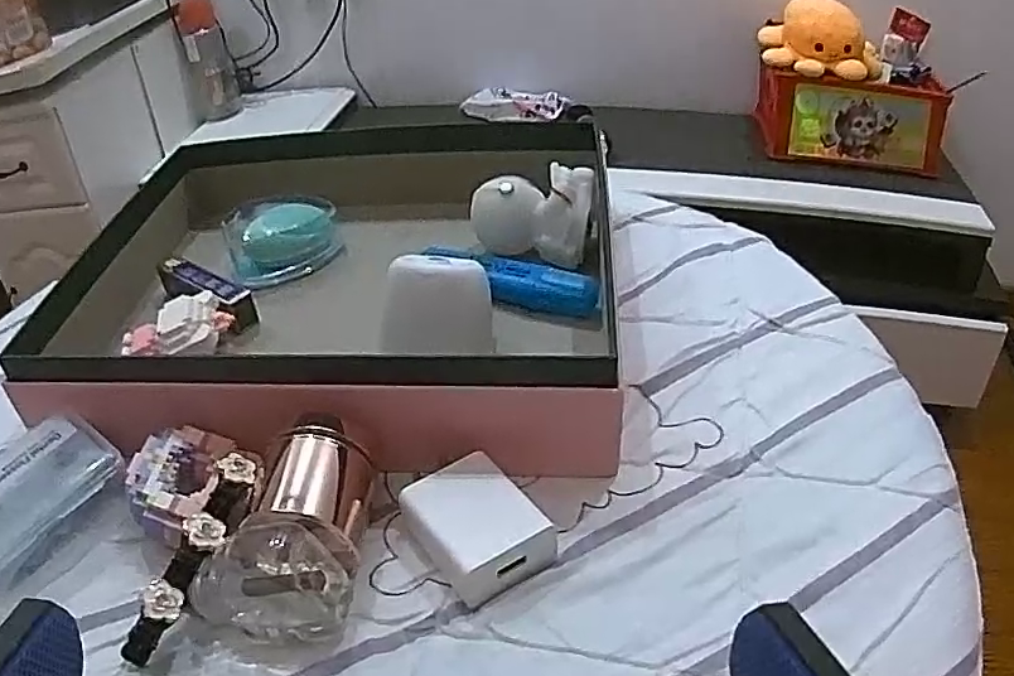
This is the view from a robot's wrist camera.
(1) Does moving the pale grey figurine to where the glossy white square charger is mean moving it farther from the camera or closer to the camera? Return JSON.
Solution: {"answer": "closer"}
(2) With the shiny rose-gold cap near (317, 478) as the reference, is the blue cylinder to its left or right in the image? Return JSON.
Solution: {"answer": "right"}
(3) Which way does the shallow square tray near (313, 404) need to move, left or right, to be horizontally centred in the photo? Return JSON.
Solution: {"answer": "right"}
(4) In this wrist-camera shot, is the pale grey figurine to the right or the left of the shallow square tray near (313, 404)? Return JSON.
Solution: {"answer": "right"}
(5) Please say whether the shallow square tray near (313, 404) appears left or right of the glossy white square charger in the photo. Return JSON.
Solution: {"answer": "left"}
